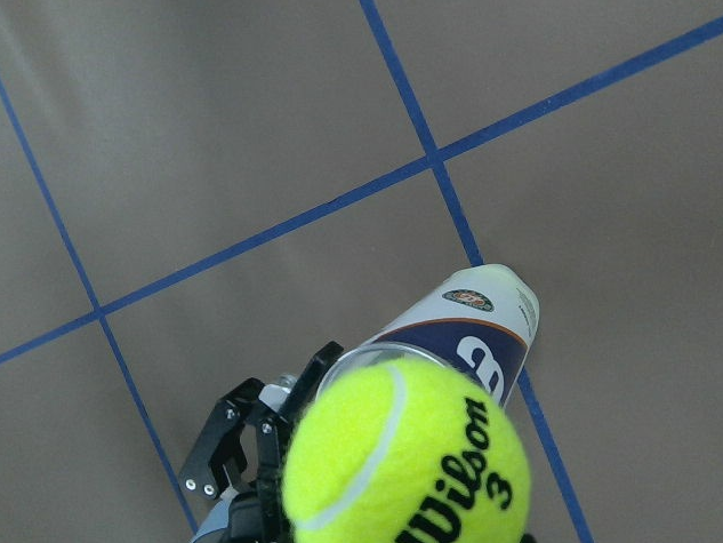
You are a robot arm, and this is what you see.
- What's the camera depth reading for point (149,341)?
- About 0.545 m.
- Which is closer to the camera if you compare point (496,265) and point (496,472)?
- Point (496,472).
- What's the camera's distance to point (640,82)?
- About 0.340 m.
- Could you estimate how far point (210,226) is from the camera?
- About 0.487 m.
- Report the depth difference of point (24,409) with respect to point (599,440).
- About 0.247 m.
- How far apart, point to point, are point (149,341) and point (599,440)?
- About 0.429 m.
